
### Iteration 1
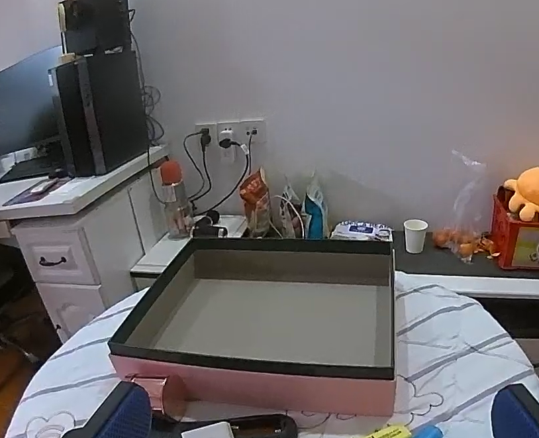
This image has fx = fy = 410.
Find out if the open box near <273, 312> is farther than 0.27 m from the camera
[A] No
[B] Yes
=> B
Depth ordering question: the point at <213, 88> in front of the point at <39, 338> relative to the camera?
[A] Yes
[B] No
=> A
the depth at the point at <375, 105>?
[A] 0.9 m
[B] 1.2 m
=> B
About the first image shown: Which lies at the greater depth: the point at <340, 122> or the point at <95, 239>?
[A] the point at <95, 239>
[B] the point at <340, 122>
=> B

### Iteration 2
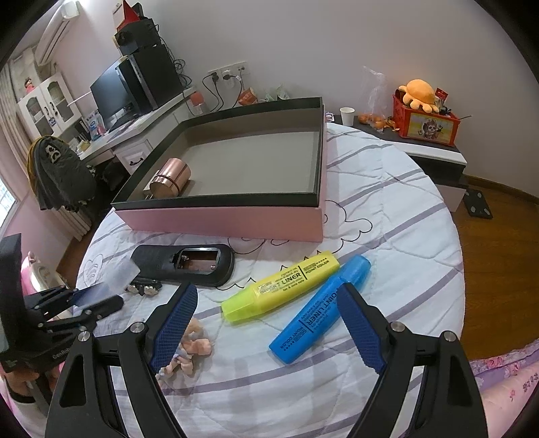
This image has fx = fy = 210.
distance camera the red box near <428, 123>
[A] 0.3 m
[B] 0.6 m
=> B
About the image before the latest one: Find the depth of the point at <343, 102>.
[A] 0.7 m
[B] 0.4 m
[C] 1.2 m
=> C

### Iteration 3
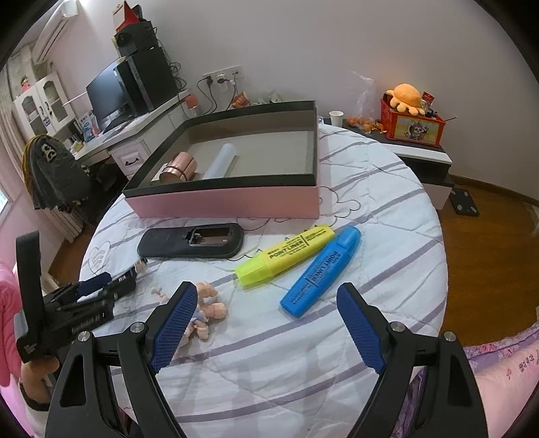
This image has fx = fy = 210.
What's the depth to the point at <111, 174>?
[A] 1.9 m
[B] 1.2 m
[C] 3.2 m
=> B
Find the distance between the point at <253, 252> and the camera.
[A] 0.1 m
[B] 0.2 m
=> B
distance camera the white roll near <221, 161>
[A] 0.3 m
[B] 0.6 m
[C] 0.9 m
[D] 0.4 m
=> A
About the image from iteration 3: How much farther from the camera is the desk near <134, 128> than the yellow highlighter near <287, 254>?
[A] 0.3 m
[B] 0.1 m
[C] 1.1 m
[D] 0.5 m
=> D

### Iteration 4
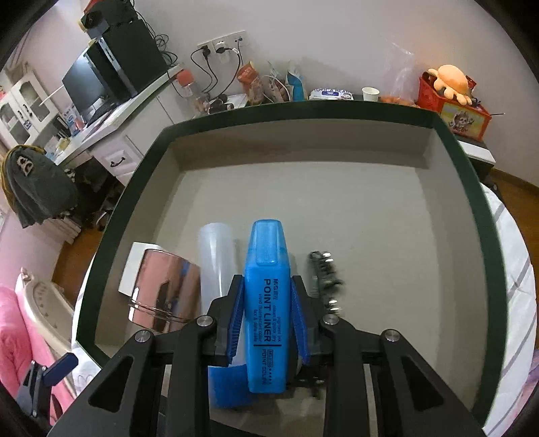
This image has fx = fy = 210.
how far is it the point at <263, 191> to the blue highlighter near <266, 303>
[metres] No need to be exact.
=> 0.1 m.
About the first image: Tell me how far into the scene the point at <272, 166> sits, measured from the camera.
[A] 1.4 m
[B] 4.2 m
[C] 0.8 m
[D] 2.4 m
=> A
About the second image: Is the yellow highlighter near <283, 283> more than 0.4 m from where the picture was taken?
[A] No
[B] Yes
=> A

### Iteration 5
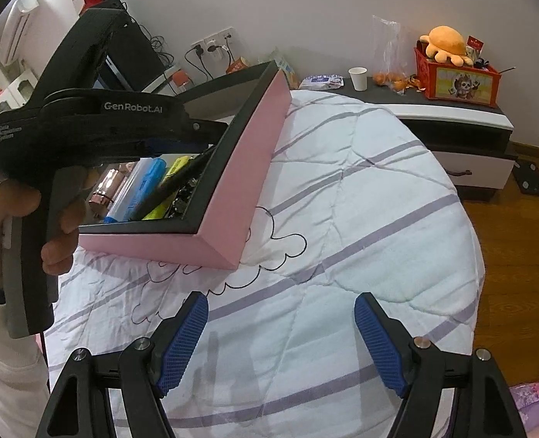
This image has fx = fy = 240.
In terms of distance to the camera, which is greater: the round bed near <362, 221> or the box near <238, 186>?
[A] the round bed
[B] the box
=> B
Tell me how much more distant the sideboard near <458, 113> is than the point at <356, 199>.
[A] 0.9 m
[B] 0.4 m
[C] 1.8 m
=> B
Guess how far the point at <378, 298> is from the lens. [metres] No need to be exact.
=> 0.1 m.
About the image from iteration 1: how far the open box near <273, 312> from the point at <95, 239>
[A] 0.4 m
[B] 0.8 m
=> B
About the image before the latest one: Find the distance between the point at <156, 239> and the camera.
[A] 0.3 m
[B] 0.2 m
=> B
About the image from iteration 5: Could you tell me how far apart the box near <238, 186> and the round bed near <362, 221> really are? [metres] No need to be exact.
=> 0.1 m.
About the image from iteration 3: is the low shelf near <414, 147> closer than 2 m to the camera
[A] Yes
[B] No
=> A
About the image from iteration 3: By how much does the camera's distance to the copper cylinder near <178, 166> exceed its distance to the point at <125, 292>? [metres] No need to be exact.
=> 0.1 m.
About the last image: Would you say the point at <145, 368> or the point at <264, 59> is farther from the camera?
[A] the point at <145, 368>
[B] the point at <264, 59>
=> B
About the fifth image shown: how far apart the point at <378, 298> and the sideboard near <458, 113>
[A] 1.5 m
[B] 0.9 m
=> B
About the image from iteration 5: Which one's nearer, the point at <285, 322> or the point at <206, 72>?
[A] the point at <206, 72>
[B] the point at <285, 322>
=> B
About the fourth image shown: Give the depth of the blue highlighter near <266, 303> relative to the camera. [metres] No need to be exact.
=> 0.1 m.
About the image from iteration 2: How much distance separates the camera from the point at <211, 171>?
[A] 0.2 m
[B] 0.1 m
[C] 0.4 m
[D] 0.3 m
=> D
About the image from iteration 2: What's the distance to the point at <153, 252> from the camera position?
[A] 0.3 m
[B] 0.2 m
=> B
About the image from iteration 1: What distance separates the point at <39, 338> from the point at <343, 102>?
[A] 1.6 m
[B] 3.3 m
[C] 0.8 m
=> A
